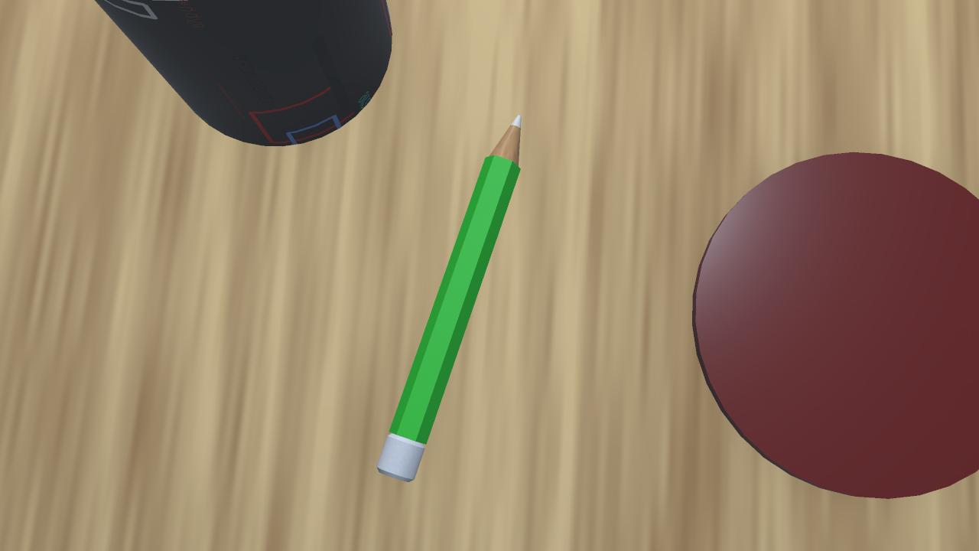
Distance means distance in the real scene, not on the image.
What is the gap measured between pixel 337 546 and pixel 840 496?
128 millimetres

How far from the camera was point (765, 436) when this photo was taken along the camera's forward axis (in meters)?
0.22

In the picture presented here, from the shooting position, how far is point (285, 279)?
0.754 ft

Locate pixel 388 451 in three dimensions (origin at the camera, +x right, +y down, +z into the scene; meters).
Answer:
(-0.025, 0.043, 0.213)

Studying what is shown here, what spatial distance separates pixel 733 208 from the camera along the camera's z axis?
0.753 feet

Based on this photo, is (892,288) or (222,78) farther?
(892,288)

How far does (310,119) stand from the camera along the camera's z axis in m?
0.22

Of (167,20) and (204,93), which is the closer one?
(167,20)

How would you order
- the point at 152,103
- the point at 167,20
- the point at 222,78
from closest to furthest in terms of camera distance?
the point at 167,20 → the point at 222,78 → the point at 152,103

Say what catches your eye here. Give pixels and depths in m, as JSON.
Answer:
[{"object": "coaster", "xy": [848, 324], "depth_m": 0.224}]

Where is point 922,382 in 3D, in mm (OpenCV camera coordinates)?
(111, 27, 221)

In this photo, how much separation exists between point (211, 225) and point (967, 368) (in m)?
0.20

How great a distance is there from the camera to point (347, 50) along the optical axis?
200 millimetres

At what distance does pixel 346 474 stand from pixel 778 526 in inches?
4.33

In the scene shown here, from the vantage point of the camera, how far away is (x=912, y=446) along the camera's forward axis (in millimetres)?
218

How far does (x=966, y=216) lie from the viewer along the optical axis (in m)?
0.23

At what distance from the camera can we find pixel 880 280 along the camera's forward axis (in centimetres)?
22.6

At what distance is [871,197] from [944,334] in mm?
40
